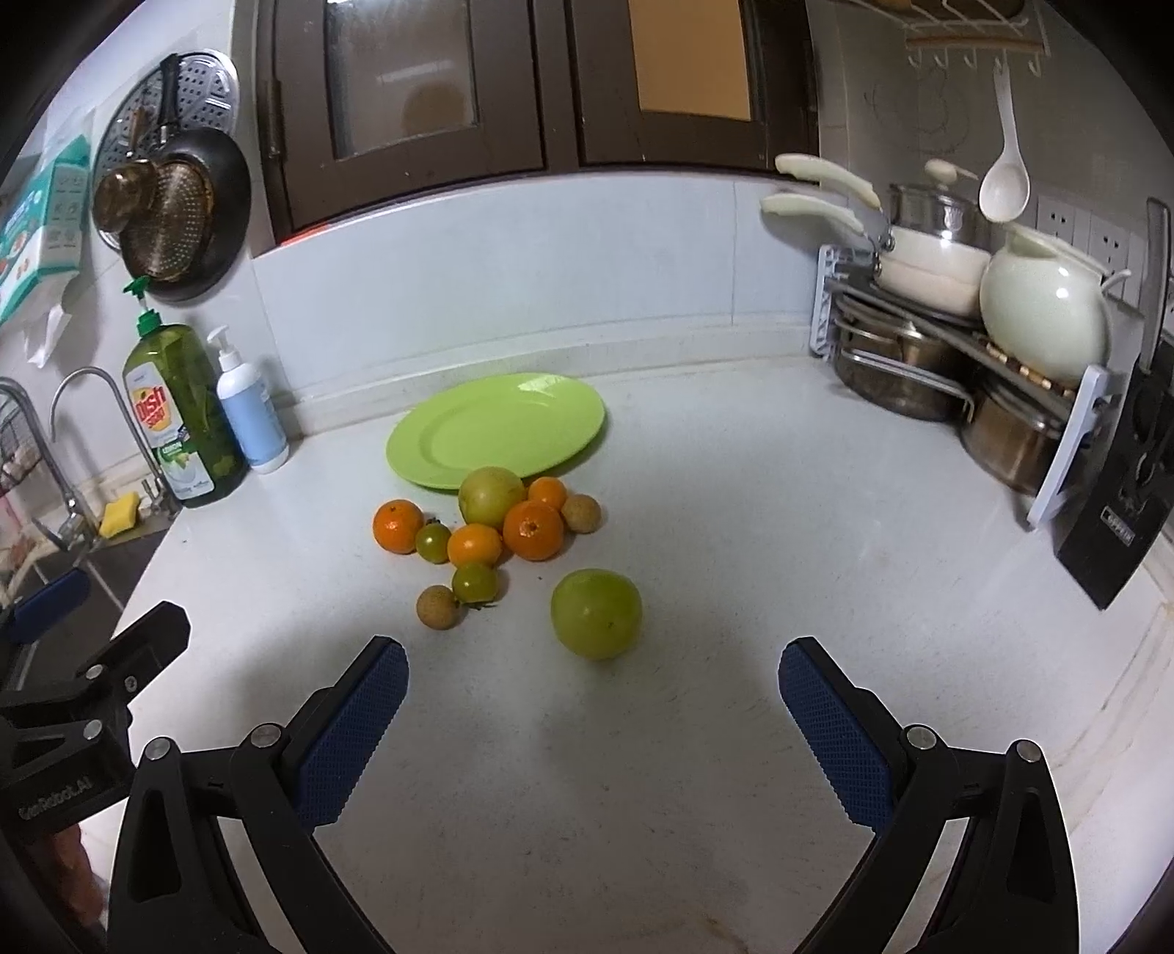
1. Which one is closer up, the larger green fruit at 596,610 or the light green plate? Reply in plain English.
That's the larger green fruit.
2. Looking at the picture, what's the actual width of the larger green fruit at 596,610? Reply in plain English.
I'd say 1.8 inches.
